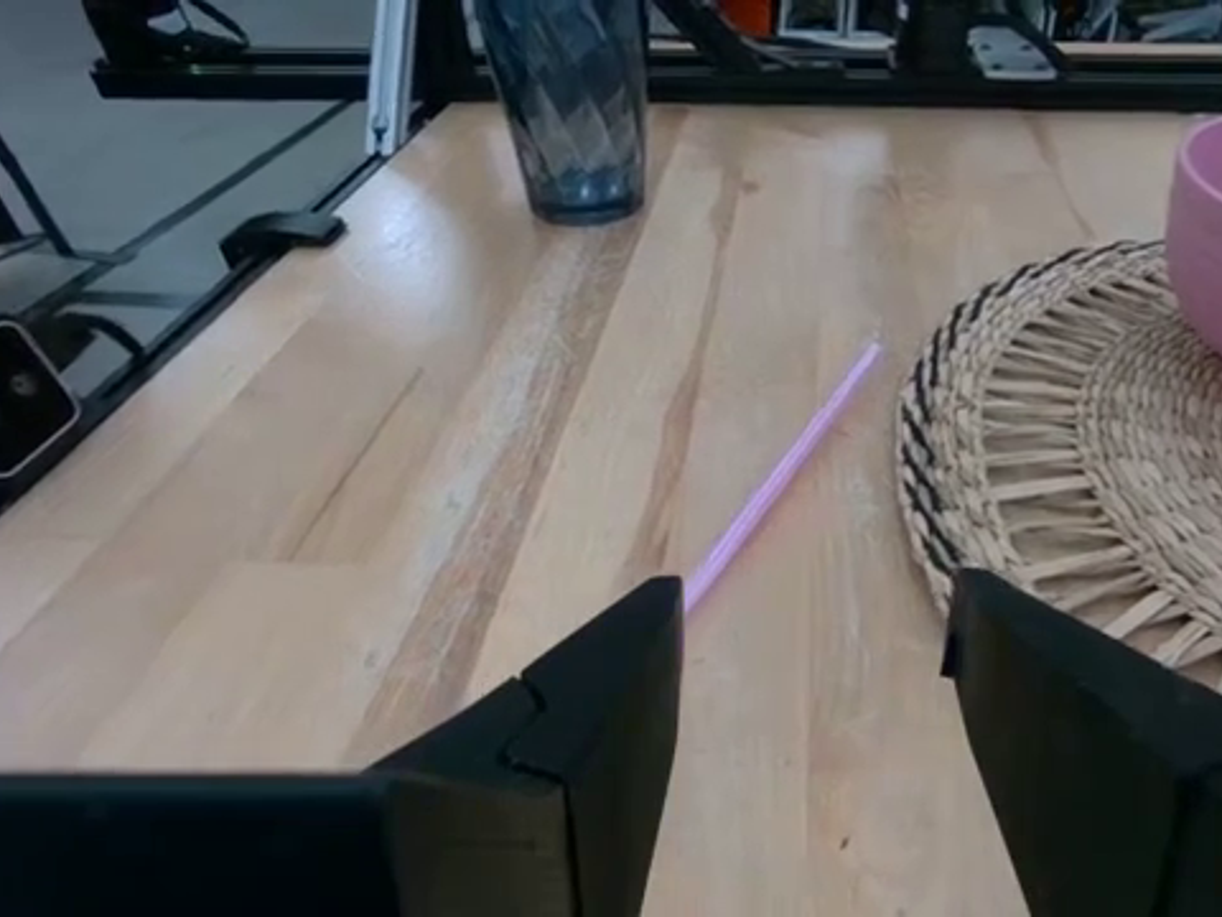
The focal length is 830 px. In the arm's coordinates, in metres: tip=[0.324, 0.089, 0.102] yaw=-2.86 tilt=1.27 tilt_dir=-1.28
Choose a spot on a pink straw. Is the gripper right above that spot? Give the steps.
Pink straw: at (780, 477)
Going straight down, the gripper lands: below the picture
Offset right in the picture: about 0.003 m
Offset up in the picture: about 0.149 m
Picture right, in the arm's axes = (cos(yaw), sin(yaw)) = (cos(-2.86), sin(-2.86)) = (-0.961, -0.278)
Picture up, in the arm's axes = (-sin(yaw), cos(yaw)) = (0.278, -0.961)
Move = offset right * picture right + offset up * picture up = 0.003 * (-0.961, -0.278) + 0.149 * (0.278, -0.961) = (0.039, -0.144) m
Goal = tip + move = (0.324, 0.089) + (0.039, -0.144) = (0.363, -0.055) m
Distance to move = sqrt(0.039^2 + (-0.144)^2) = 0.149 m
Lined up (within 0.02 m)? 0.149 >= 0.02, so no
